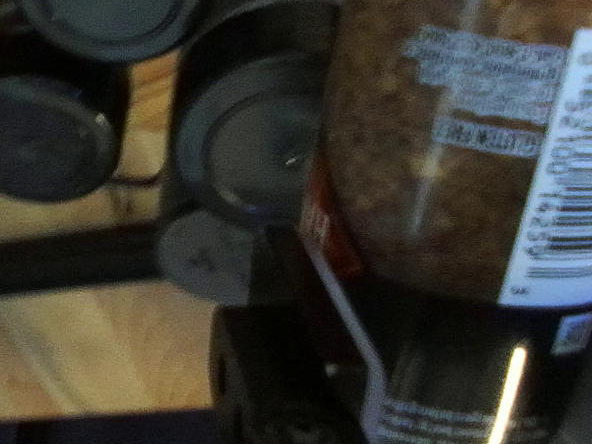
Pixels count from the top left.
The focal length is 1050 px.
The brown-filled spice jar located at (513, 84) has a depth from the camera of 129 millimetres.
From the viewpoint of this photo, the surface at (218, 131) is 222 millimetres away.
Measured from the camera, the closer of the surface at (447, 409) and the surface at (14, 269) is the surface at (447, 409).
Seen from the camera, the surface at (299, 392) lies at a depth of 125 millimetres.
The distance between the lens and the surface at (45, 95) is 237 millimetres.
Seen from the camera, of the surface at (148, 249) and the surface at (478, 335) the further one is the surface at (148, 249).
The straight-line distance between the brown-filled spice jar located at (513, 84) and the surface at (447, 409) is 44 millimetres.
